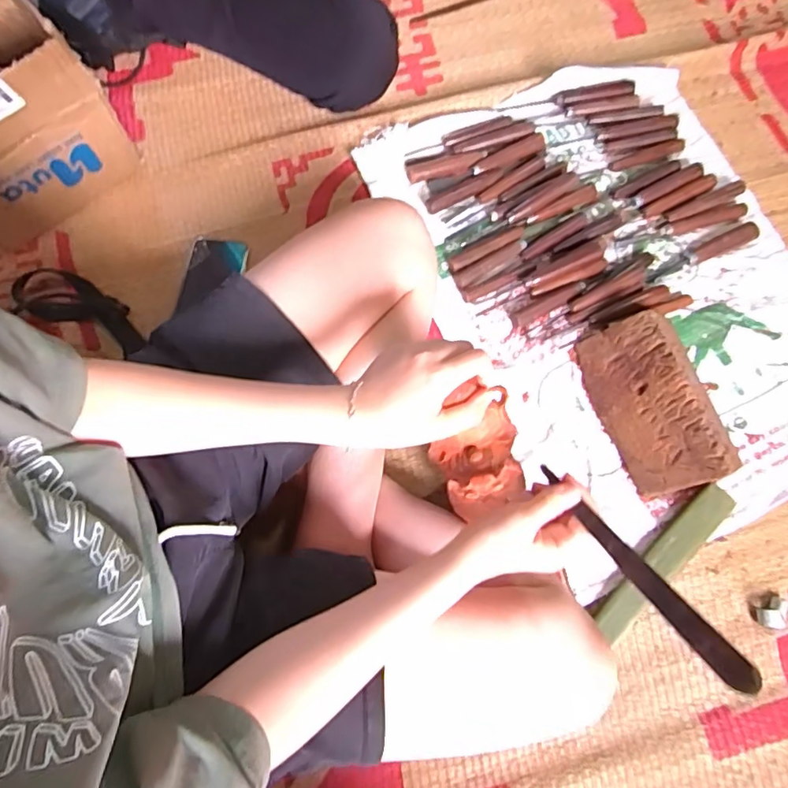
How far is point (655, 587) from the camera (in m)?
0.38
